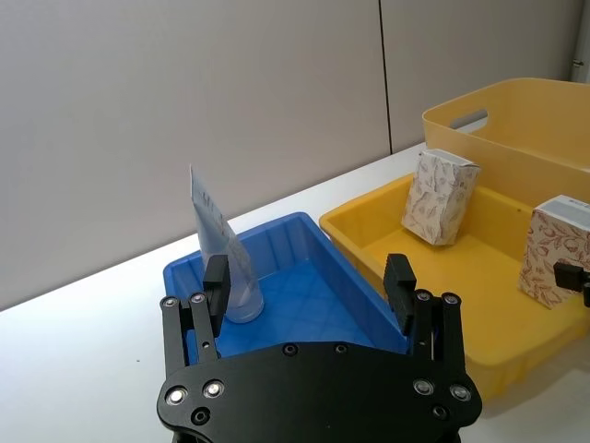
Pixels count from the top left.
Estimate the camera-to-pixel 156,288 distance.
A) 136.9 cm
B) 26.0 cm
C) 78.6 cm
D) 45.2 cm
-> D
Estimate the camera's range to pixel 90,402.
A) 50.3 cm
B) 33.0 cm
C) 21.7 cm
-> B
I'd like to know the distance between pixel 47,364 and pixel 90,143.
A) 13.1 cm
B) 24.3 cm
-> B
